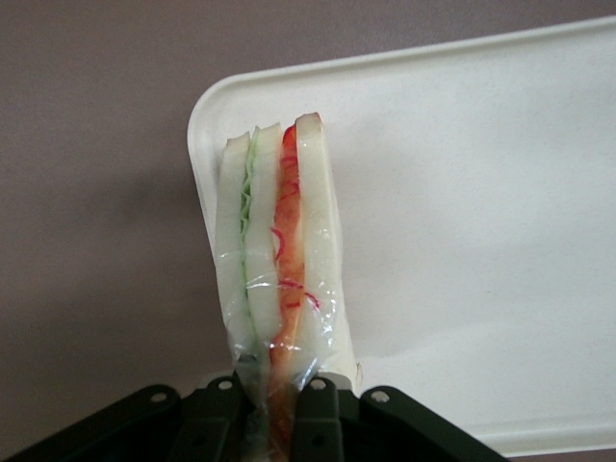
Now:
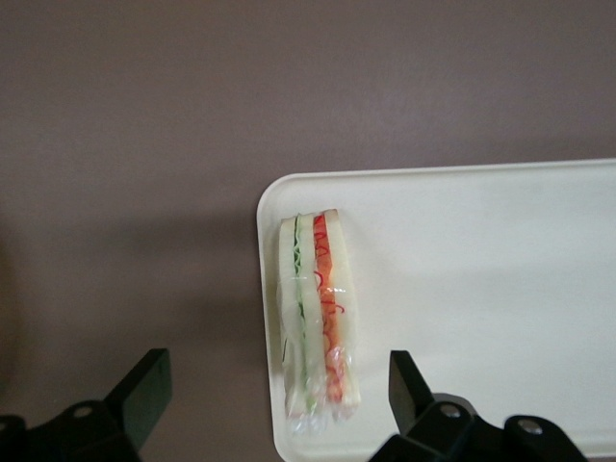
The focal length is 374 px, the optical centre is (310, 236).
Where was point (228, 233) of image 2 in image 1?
[157, 175]
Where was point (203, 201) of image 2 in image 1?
[114, 131]
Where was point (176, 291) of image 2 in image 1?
[101, 260]
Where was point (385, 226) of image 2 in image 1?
[381, 146]
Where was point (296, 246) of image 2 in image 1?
[246, 184]
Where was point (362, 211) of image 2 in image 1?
[344, 125]
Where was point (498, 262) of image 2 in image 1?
[552, 186]
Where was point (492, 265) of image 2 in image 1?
[543, 191]
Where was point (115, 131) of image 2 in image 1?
out of view
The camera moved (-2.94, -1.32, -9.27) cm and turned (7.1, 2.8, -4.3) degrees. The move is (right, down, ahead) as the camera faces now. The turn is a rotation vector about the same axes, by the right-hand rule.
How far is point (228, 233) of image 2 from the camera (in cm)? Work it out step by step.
In image 1: (157, 175)
Lens distortion: small
With the camera's turn undone = (157, 175) rotated by (-7.1, -2.8, 4.3) degrees = (141, 209)
Disparity in x = 141 - 228 = -87 px
Pixels from centre = 141 - 310 = -169 px
Depth = (focal length × move right - pixels from centre × move ahead) / disparity = (374 × (-2.94) - (-169) × (-9.27)) / (-87) = (-1099.56 - 1566.63) / (-87) = -2666.19 / (-87) = 30.6 cm
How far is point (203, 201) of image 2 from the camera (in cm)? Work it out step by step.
In image 1: (114, 131)
Lens distortion: small
With the camera's turn undone = (114, 131) rotated by (-7.1, -2.8, 4.3) degrees = (103, 163)
Disparity in x = 103 - 203 = -100 px
Pixels from centre = 103 - 310 = -207 px
Depth = (focal length × move right - pixels from centre × move ahead) / disparity = (374 × (-2.94) - (-207) × (-9.27)) / (-100) = (-1099.56 - 1918.89) / (-100) = -3018.45 / (-100) = 30.2 cm
